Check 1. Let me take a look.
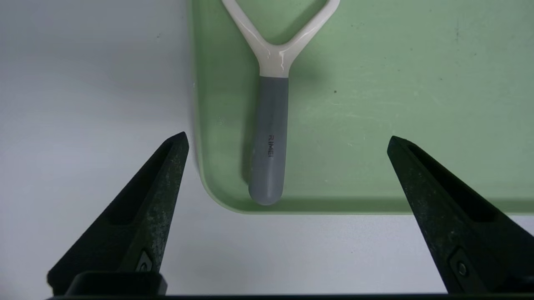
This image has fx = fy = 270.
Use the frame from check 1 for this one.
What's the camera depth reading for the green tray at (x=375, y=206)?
20.4 centimetres.
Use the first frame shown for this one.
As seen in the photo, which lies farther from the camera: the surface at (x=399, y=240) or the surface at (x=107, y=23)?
The surface at (x=399, y=240).
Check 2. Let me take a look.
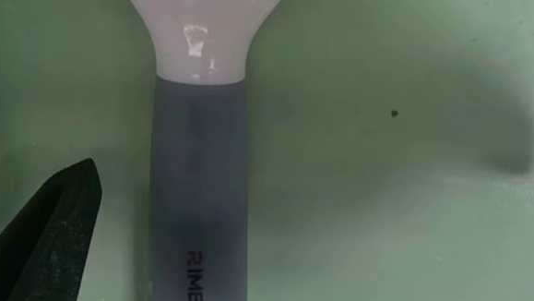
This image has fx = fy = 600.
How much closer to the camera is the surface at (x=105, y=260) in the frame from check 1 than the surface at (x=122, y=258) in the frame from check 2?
8.2 centimetres.
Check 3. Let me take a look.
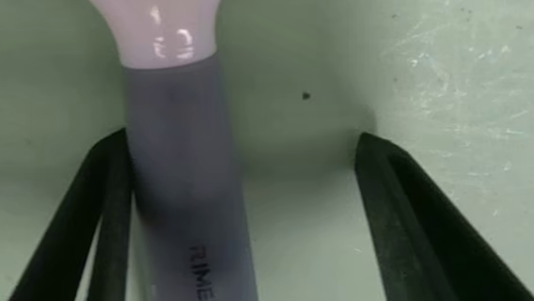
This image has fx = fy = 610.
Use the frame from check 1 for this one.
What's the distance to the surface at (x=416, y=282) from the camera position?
24.3 centimetres.
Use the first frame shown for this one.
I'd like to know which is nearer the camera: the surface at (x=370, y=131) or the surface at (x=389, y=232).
The surface at (x=370, y=131).
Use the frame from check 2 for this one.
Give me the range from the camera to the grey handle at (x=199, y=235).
12.1 centimetres.
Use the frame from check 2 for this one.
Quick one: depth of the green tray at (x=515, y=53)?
12.5 centimetres.
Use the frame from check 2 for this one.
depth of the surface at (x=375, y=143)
13.3 centimetres.
